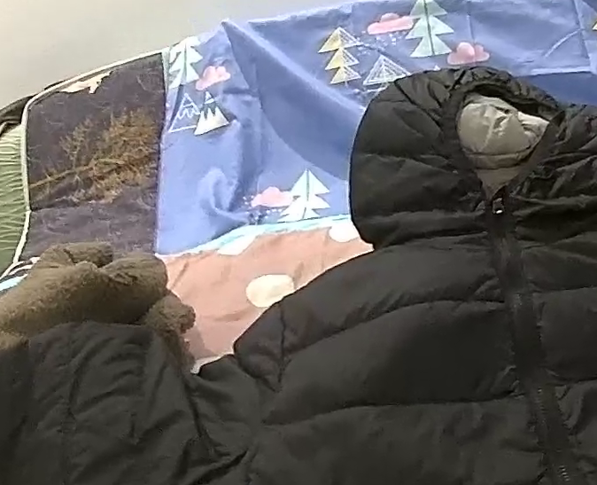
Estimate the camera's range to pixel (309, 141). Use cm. About 117.1 centimetres.
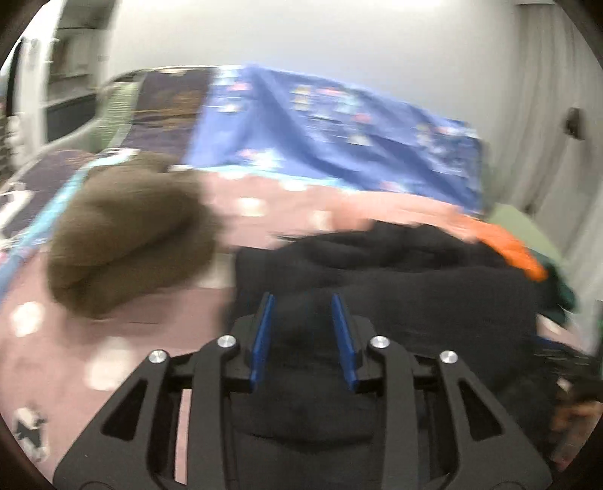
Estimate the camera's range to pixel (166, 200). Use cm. About 18.4 centimetres.
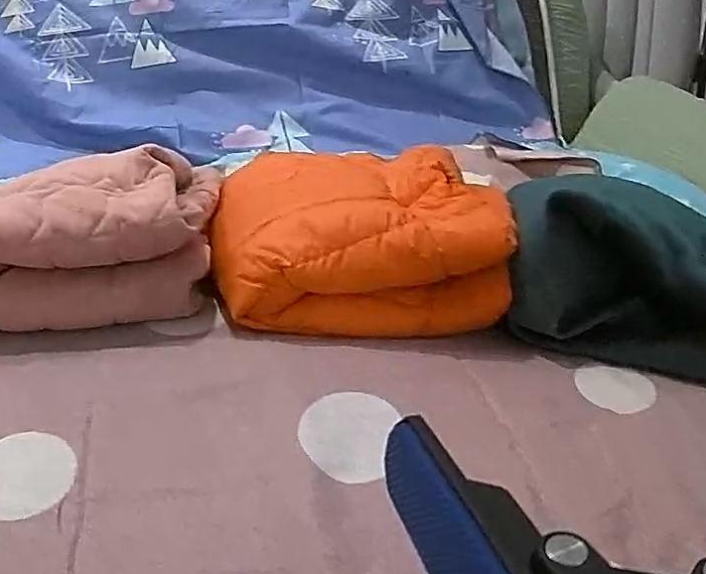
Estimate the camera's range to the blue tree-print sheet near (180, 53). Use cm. About 105.0 centimetres.
